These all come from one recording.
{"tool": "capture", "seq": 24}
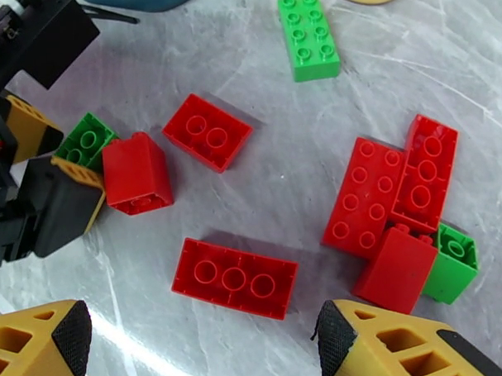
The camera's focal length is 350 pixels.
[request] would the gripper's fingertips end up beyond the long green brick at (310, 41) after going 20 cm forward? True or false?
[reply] true
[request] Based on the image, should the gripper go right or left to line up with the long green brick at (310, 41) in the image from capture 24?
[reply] right
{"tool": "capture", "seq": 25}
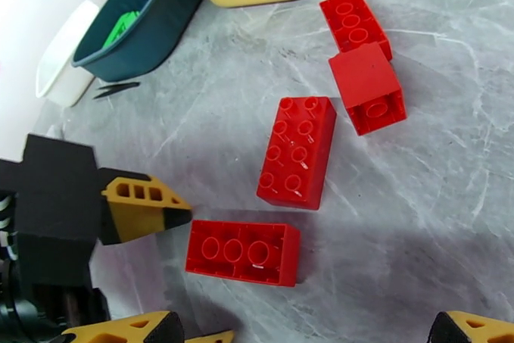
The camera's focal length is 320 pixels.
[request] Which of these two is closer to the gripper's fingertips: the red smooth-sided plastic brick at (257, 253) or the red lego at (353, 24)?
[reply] the red smooth-sided plastic brick
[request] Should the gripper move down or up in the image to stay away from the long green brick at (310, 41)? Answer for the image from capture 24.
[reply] down
